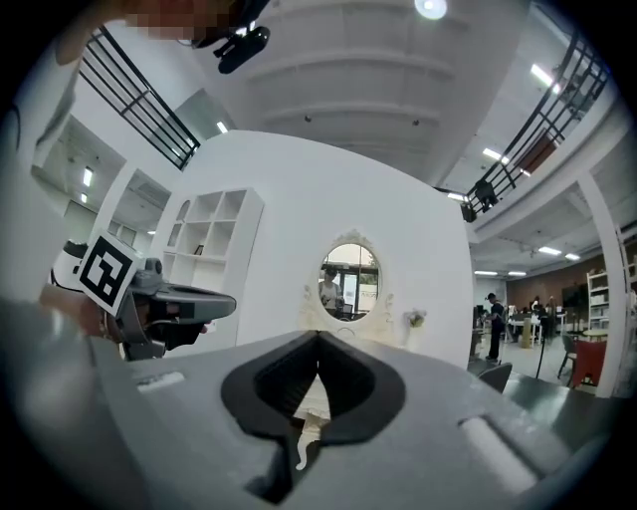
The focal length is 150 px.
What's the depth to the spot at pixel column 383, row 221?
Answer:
1169 mm
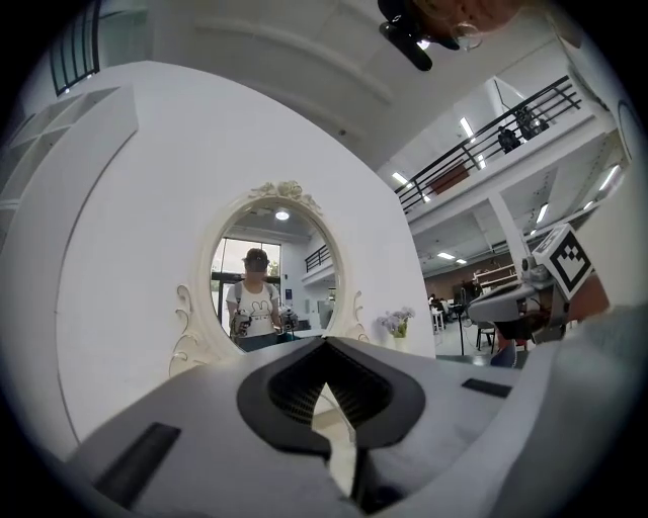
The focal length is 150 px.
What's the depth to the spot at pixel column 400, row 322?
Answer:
550 mm
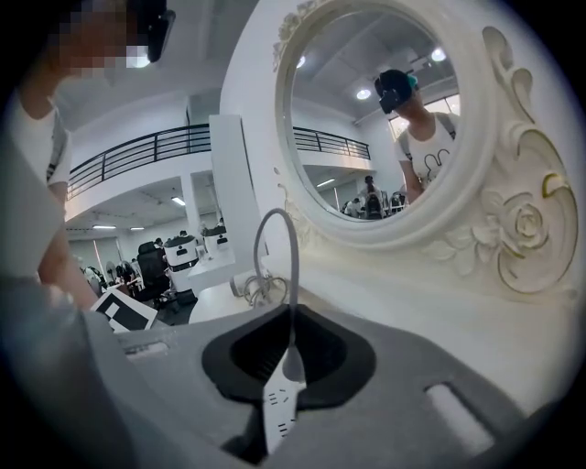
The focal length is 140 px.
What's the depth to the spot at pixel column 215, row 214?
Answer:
3551 mm
